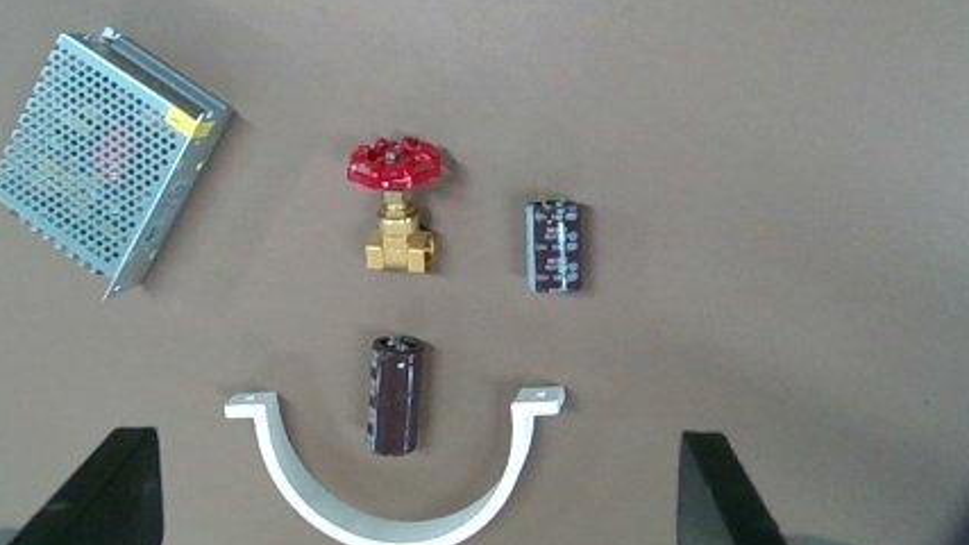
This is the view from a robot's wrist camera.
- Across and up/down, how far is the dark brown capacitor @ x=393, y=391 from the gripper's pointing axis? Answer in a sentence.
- The alignment correction needed for the dark brown capacitor @ x=393, y=391 in the tool frame is 1.4 inches to the left and 4.1 inches down.
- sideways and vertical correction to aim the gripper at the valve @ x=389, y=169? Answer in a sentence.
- It needs 1.4 inches to the left and 0.9 inches up.
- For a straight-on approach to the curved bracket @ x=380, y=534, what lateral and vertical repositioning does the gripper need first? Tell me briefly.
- Just 1.8 inches to the left and 7.7 inches down.
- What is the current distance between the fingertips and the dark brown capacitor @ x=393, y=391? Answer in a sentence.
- Distance is 13.4 inches.
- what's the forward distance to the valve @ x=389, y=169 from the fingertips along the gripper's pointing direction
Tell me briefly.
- About 12.0 inches.
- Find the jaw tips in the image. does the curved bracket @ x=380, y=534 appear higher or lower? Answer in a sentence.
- In the image, the curved bracket @ x=380, y=534 appears lower than the jaw tips.
